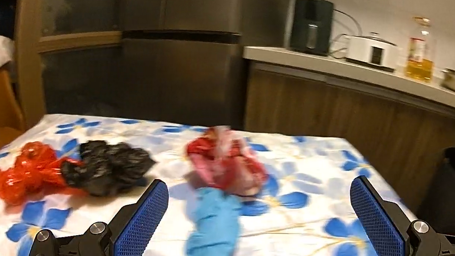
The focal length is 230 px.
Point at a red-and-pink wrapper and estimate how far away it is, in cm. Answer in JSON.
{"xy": [229, 166], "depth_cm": 24.5}
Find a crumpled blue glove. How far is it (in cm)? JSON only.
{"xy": [212, 235], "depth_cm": 17.4}
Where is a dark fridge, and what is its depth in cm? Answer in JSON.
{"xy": [188, 12], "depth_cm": 81.4}
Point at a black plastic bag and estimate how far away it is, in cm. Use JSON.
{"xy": [110, 166], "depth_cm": 20.6}
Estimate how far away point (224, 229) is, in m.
0.18
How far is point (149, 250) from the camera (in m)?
0.17
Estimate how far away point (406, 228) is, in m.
0.06
